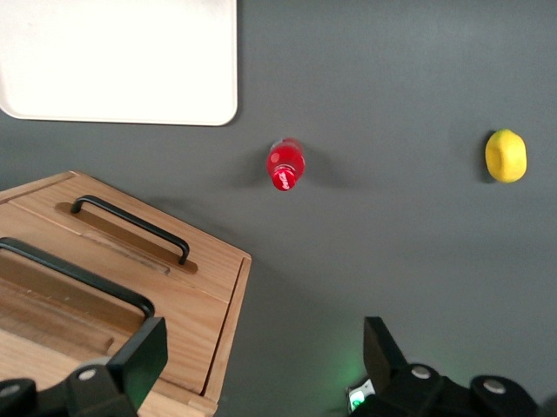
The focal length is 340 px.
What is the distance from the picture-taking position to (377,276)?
62.4cm

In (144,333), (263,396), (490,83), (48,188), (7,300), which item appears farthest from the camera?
(263,396)

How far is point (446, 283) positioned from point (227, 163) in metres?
0.46

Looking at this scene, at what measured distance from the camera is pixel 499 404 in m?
0.08

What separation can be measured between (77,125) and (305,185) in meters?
0.38

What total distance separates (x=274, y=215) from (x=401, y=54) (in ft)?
1.05

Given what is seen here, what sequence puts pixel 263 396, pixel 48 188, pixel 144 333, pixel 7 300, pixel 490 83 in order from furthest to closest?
1. pixel 263 396
2. pixel 490 83
3. pixel 48 188
4. pixel 7 300
5. pixel 144 333

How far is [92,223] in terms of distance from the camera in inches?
17.54

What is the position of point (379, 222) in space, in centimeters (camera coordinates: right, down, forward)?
(17.1, 2.4, 58.9)

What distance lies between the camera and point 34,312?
28.6 centimetres

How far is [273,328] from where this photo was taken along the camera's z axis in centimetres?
66.5

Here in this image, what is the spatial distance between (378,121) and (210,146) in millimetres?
273

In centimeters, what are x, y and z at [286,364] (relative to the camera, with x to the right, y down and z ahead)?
(0.9, 32.4, 69.3)

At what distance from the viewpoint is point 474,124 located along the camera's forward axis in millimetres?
533

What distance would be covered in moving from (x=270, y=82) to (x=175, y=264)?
1.000 ft

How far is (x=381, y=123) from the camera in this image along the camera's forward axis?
0.53m

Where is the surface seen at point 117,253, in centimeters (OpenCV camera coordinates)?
(-20.9, 5.6, 42.1)

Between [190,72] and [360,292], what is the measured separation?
0.48 metres

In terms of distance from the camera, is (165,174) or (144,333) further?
(165,174)

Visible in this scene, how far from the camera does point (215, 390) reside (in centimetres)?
31.5

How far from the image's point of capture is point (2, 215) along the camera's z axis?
1.228ft

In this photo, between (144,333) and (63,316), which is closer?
(144,333)

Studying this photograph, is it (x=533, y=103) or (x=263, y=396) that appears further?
(x=263, y=396)
